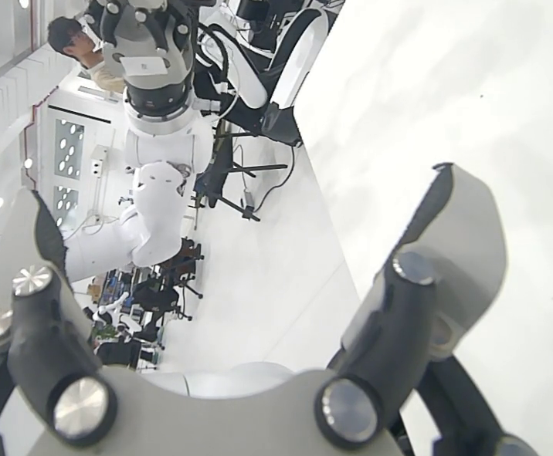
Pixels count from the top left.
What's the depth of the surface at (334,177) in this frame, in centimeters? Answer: About 43.5 cm
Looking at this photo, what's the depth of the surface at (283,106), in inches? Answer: About 64.7 in
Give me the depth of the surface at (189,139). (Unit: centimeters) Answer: About 36.2 cm
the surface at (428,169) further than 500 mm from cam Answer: No
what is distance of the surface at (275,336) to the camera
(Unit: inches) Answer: About 87.2 in
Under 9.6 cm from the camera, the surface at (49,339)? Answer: Yes
